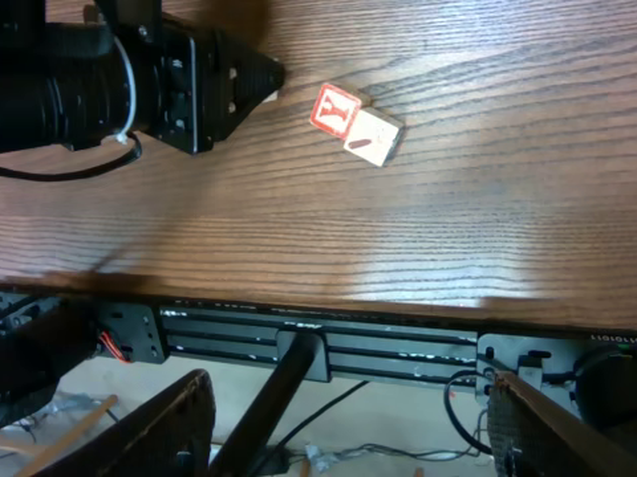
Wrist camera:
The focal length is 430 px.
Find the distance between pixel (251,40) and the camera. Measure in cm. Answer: Approx. 33.1 centimetres
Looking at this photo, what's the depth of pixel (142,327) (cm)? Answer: Approx. 44.1 centimetres
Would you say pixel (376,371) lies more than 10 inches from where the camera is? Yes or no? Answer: Yes
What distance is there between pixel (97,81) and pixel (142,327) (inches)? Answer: Approx. 11.4 inches
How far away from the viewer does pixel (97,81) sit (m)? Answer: Approx. 0.213 metres
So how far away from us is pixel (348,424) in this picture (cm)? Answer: Approx. 126.5 centimetres
